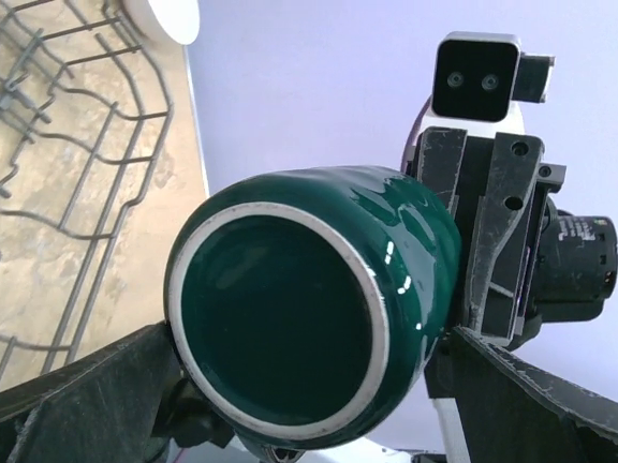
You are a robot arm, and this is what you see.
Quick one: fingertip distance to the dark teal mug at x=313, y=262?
That's about 4.0 cm.
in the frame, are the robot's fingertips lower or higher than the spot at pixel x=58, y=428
In the frame, the robot's fingertips appear higher than the spot at pixel x=58, y=428.
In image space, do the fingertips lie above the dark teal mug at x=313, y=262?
No.
